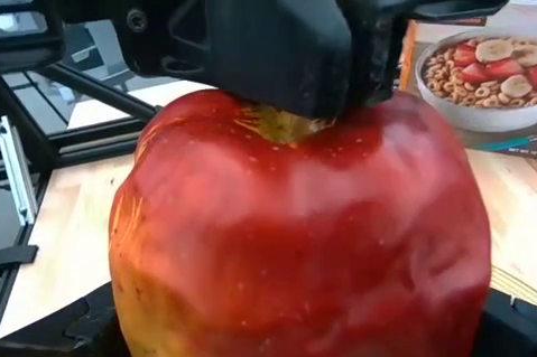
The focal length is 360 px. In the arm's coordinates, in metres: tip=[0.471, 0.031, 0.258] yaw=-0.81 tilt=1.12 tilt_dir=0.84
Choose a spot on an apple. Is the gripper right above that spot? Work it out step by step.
Apple: at (299, 242)
Spot straight below the gripper: (291, 265)
Error right in the picture ~ 0.004 m
Error up in the picture ~ -0.026 m (as if seen from straight overhead; perspective puts the point's pixel above the landing spot)
Picture right, in the arm's axes = (cos(yaw), sin(yaw)) = (cos(-0.81), sin(-0.81)) = (0.689, -0.724)
Picture up, in the arm's axes = (-sin(yaw), cos(yaw)) = (0.724, 0.689)
Move = error right * picture right + error up * picture up = 0.004 * (0.689, -0.724) + (-0.026) * (0.724, 0.689) = (-0.016, -0.021) m
New position = tip + move = (0.471, 0.031) + (-0.016, -0.021) = (0.455, 0.010) m
Distance to move = sqrt((-0.016)**2 + (-0.021)**2) = 0.026 m
Lined up (within 0.02 m)? 0.026 >= 0.02, so no
